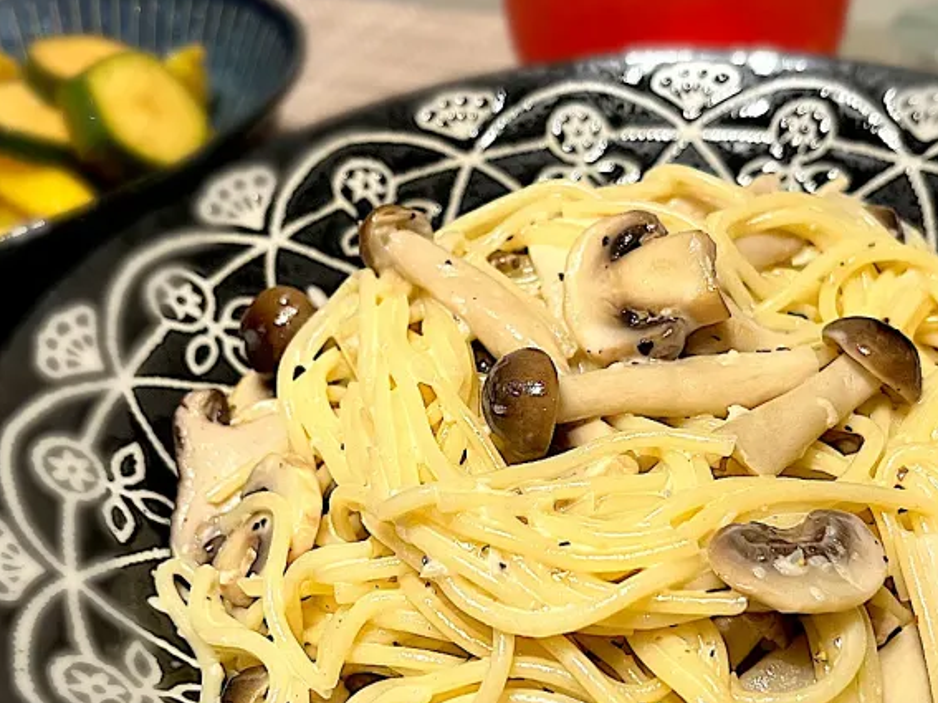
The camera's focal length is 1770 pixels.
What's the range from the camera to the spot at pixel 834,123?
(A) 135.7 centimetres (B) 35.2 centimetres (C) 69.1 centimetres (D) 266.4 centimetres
B
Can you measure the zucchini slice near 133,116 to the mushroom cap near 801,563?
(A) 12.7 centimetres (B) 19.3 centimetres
B
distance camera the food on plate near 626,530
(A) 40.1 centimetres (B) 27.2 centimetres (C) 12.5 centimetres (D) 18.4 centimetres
B
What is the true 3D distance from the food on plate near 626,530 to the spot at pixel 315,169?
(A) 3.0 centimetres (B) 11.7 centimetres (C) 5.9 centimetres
B
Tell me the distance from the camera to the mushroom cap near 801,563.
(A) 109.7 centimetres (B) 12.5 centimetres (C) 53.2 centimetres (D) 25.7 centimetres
D
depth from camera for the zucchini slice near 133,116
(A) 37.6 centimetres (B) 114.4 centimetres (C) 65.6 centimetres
A
